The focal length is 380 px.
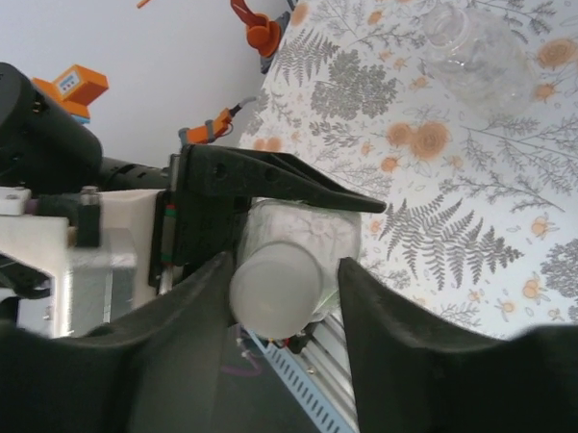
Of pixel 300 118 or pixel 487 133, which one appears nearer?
pixel 487 133

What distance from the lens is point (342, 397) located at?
479mm

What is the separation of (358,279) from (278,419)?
520 mm

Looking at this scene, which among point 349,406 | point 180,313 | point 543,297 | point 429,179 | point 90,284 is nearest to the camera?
point 180,313

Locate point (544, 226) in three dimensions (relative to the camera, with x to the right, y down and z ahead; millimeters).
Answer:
(238, 9, 349)

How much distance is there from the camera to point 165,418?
0.235 ft

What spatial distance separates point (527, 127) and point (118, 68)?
1.923 feet

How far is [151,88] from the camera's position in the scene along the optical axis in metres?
0.653

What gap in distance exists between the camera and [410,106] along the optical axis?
18.50 inches

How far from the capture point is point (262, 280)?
0.136 meters

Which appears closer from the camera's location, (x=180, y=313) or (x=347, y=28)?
(x=180, y=313)

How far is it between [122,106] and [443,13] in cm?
53.8

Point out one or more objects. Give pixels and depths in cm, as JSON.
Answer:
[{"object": "white cap", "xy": [273, 291], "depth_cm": 13.7}, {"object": "colourless bottle", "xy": [474, 52], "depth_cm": 29.3}]

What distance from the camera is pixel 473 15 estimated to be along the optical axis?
285 mm

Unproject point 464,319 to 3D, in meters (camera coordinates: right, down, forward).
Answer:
(0.181, 0.106, 0.387)

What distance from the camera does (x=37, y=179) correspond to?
193 millimetres

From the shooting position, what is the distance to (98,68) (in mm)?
592

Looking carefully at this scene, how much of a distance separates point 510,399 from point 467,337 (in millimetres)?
32
